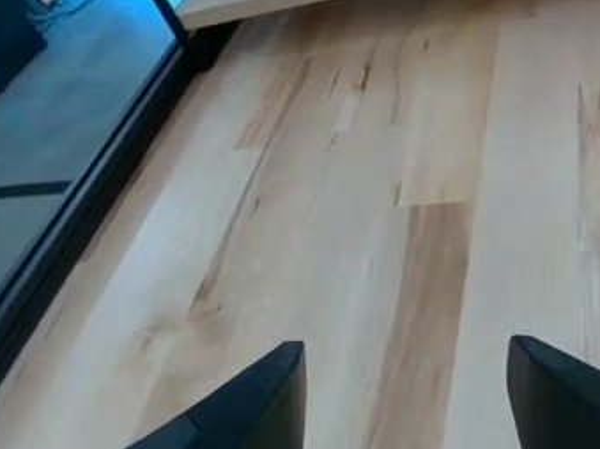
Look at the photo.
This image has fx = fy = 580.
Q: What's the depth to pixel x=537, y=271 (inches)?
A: Approx. 8.6 in
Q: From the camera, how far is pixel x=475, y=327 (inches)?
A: Approx. 8.4 in
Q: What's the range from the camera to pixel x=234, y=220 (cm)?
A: Approx. 31.4 cm
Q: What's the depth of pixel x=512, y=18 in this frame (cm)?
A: Approx. 34.5 cm
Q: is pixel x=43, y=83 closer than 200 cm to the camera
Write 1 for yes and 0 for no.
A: 0
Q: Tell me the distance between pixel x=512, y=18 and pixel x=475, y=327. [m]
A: Approx. 0.220 m
